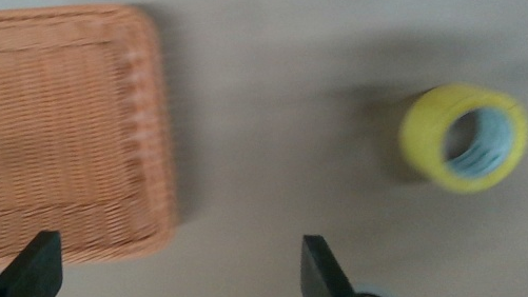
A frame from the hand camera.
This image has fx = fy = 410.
Input: Judged from the camera's view, is the sentence 'the tape is not on the gripper's right' true or false?
Output: false
Input: If a hand at the photo's centre retreats from the tape, does it go left or right?
Output: left
Input: If the robot kept only the left half of the image, would the part of the yellow woven tray located at (18, 121) still be visible?
Output: yes
